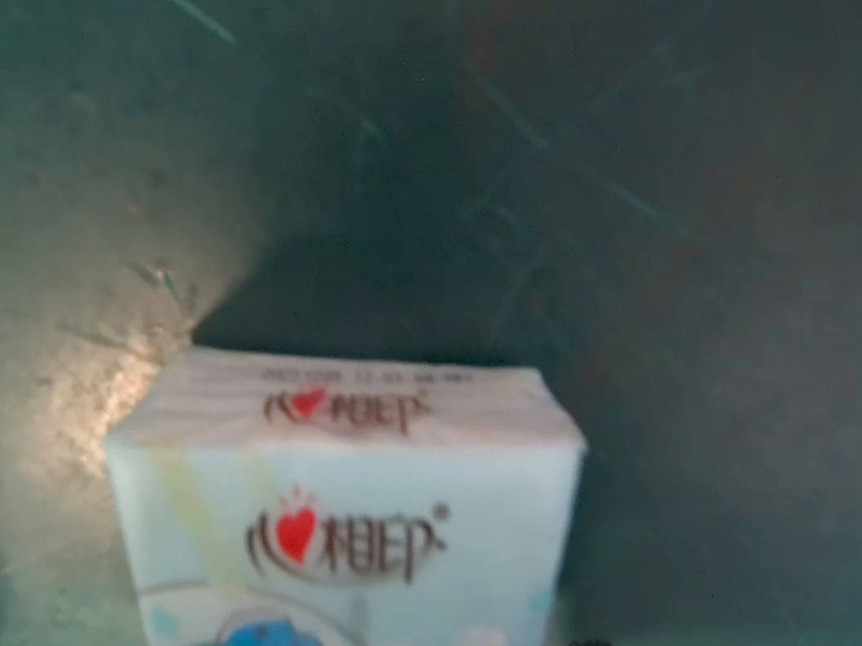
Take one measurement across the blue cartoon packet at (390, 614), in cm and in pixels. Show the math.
Physical size ~ 5.0 cm
Edge pixels: (139, 597), (548, 626)
Size in pixels = sqrt((548 - 139)**2 + (626 - 597)**2) = 410 px
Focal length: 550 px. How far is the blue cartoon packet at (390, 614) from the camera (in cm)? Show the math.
Depth = focal length * physical size / size in pixels = 550 * 5.0 / 410 = 6.7 cm
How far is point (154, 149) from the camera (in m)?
0.07
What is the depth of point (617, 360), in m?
0.08
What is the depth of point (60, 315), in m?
0.08
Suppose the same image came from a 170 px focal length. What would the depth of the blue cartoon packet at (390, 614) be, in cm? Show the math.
Depth = focal length * physical size / size in pixels = 170 * 5.0 / 410 = 2.1 cm
